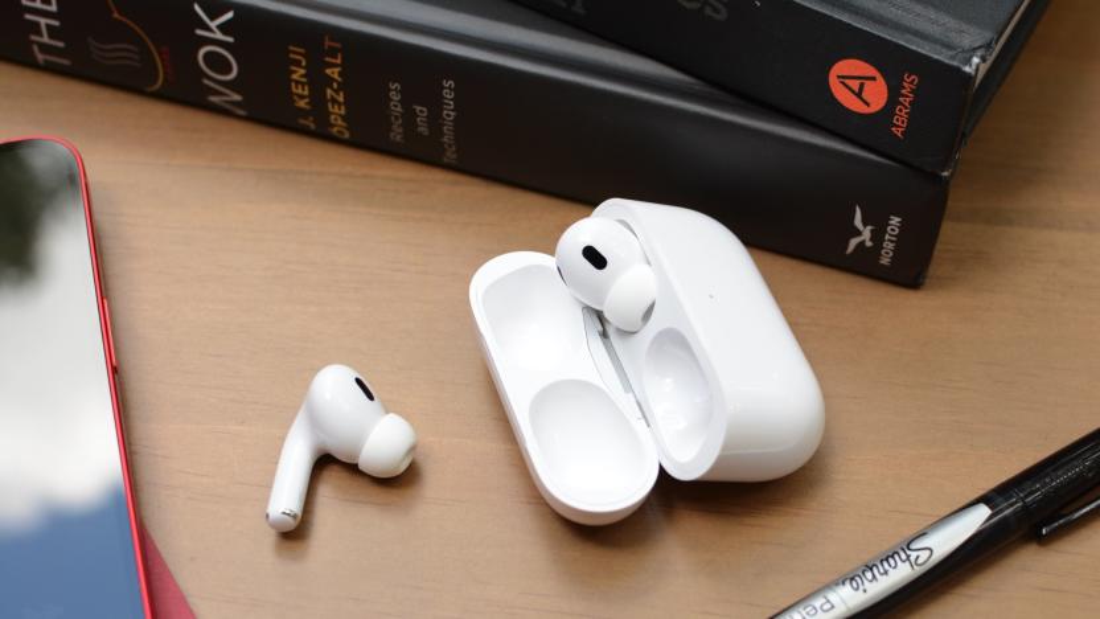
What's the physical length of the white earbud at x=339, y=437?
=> About 2.8 cm
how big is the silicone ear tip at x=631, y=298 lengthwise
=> About 1.3 cm
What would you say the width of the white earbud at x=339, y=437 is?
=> About 2.0 cm
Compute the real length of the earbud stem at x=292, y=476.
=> About 2.2 cm
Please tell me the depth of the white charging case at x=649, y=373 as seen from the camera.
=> About 36.8 cm
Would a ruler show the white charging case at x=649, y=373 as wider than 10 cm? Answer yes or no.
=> No
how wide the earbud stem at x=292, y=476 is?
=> About 0.6 cm
